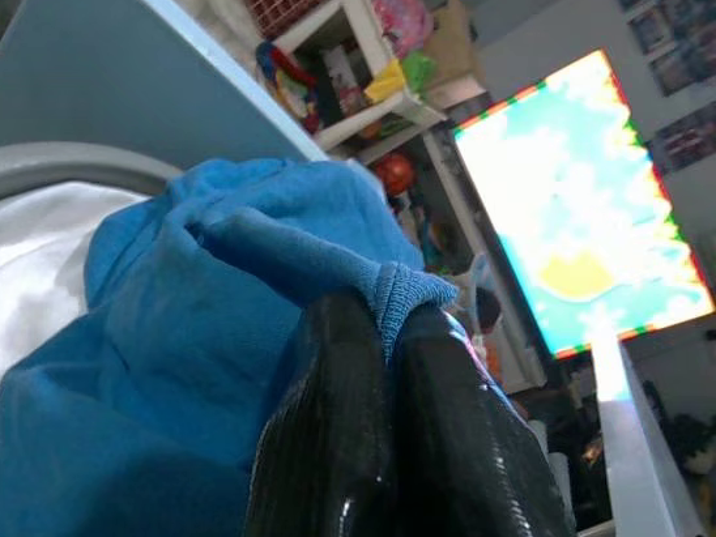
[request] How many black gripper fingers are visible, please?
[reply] Two
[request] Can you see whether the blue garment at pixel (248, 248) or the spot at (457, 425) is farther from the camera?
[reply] The blue garment at pixel (248, 248)
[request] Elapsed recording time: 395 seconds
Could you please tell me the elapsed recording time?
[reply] 395 seconds
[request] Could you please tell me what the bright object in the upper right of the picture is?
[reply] It is a lit display screen mounted on a stand.
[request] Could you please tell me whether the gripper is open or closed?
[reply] Closed, pinching some fabric
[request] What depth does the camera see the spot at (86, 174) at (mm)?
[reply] Roughly 264 mm
